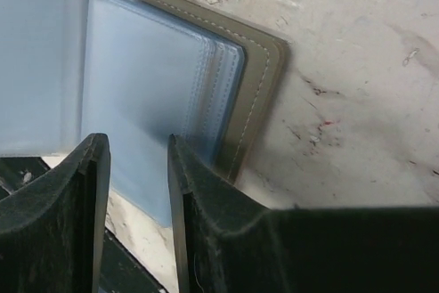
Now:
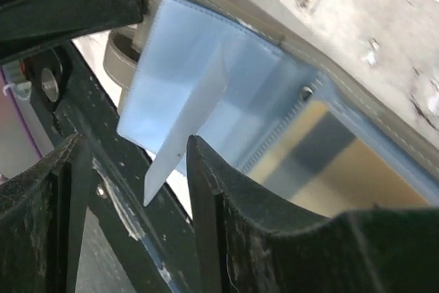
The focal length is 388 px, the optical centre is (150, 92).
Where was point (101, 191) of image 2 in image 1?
hidden
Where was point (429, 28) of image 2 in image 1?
out of view
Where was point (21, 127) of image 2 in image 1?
out of view
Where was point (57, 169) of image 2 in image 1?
on the gripper
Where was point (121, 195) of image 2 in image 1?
hidden
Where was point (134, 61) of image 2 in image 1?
moved
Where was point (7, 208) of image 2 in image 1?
on the gripper
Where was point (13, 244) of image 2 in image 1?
on the gripper
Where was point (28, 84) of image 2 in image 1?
out of view
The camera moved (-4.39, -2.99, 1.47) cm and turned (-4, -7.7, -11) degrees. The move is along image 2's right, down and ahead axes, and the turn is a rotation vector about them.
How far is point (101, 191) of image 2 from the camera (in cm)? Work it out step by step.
Same point in image 1: hidden, so can't triangulate
Estimated depth ≈ 31.8 cm
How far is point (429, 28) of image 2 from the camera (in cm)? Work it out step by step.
Same point in image 1: out of view, so can't triangulate
Estimated depth ≈ 11.3 cm
